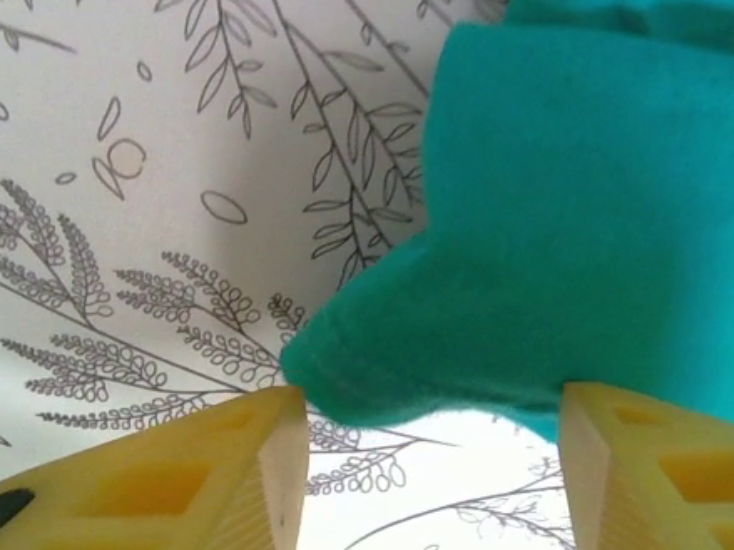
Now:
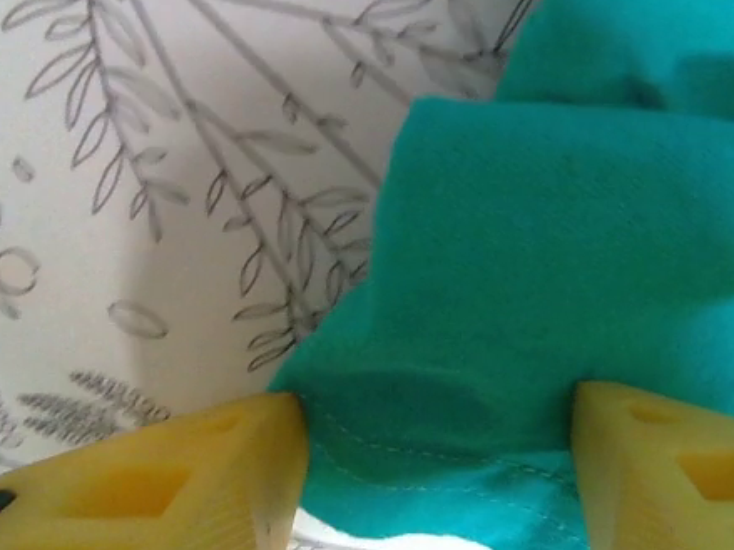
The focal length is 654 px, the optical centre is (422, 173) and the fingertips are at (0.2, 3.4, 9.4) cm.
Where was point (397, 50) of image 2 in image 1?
out of view
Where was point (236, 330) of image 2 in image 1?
[305, 220]
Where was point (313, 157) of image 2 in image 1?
[381, 75]
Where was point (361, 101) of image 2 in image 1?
[424, 31]
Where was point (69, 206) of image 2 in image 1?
[178, 104]
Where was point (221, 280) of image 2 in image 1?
[297, 176]
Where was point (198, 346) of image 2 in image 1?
[272, 234]
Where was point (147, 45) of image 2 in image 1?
out of view
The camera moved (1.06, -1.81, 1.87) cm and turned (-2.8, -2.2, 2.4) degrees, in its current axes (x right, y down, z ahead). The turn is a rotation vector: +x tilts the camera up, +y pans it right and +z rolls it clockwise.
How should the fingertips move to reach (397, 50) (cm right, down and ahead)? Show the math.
Same point in image 1: out of view, so can't triangulate
Depth ~ 8.0 cm
Right of the camera = (x - centre x) * depth / focal length = (397 - 422) * 8.0 / 654 = -0.3 cm
Down from the camera = (y - centre y) * depth / focal length = (50 - 173) * 8.0 / 654 = -1.5 cm
Offset = (right, down, depth) - fingertips = (-0.3, -1.5, 8.0) - (0.2, 3.4, 9.4) = (-0.5, -4.9, -1.4) cm
Would the fingertips close on that exact spot? no
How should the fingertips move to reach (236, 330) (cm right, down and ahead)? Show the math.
Same point in image 1: (305, 220)
Lens distortion: small
Corrected for the turn = (305, 220) rotated by (2.8, 2.2, -2.4) degrees = (332, 192)
Shift in y = 192 - 330 = -138 px
Pixels from centre = 192 - 173 = 19 px
Depth = (focal length * move down - pixels from centre * move ahead) / shift = (654 * (-1.81) - 19 * 1.87) / (-138) = (-1183.74 - 35.53) / (-138) = -1219.27 / (-138) = 8.8 cm
Right of the camera = (x - centre x) * depth / focal length = (236 - 422) * 8.8 / 654 = -2.5 cm
Down from the camera = (y - centre y) * depth / focal length = (330 - 173) * 8.8 / 654 = 2.1 cm
Offset = (right, down, depth) - fingertips = (-2.5, 2.1, 8.8) - (0.2, 3.4, 9.4) = (-2.7, -1.3, -0.6) cm
Would the fingertips close on that exact spot? maybe
